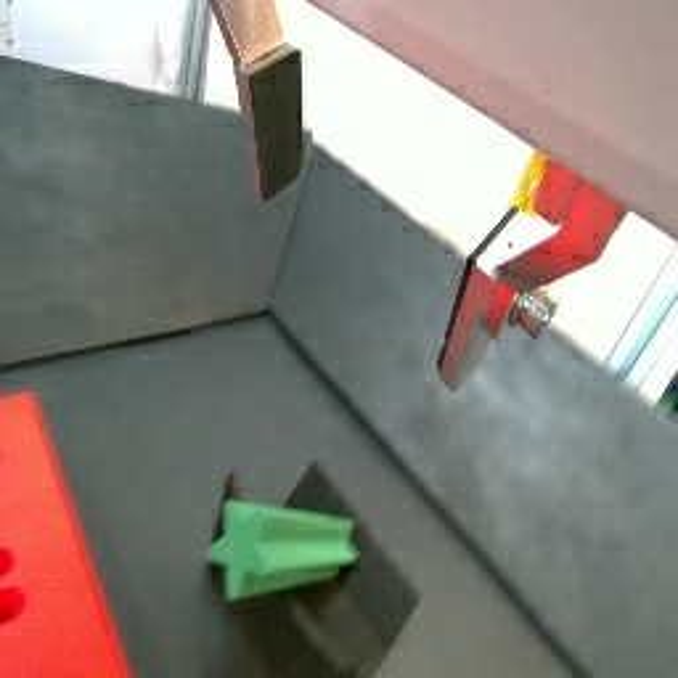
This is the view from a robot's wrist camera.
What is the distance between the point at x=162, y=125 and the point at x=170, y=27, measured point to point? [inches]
23.2
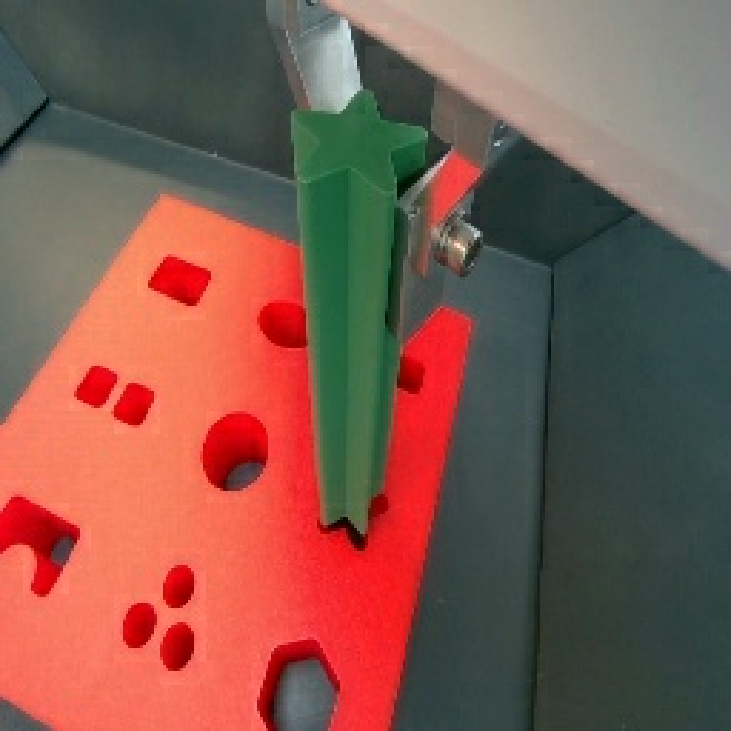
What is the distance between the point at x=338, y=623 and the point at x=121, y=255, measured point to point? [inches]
8.8
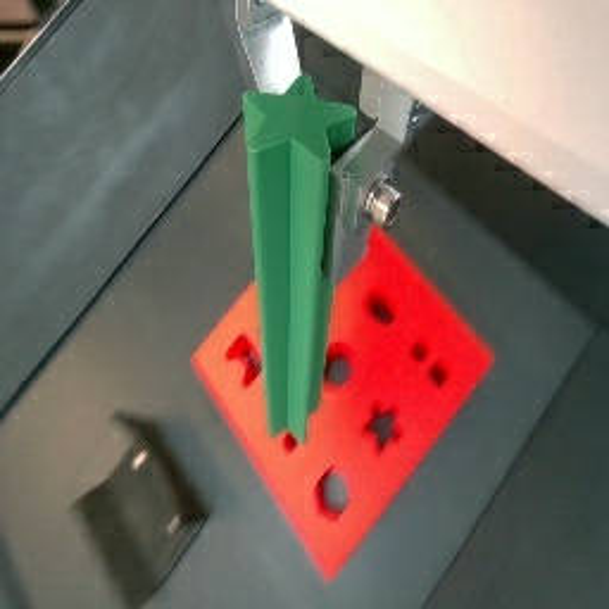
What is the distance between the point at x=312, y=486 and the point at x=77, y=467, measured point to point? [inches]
12.6
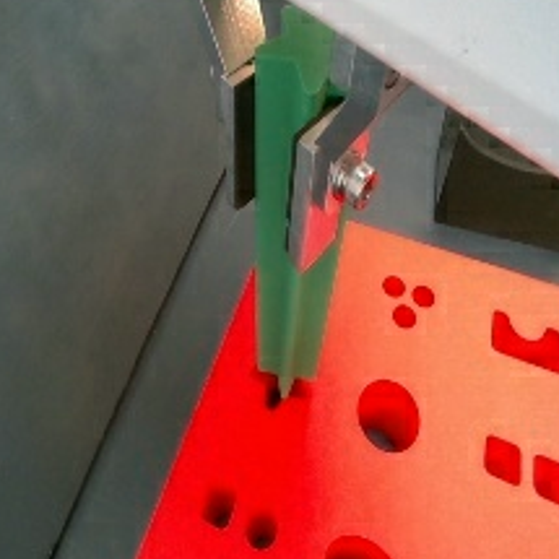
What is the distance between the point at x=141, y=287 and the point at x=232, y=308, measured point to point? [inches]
3.0
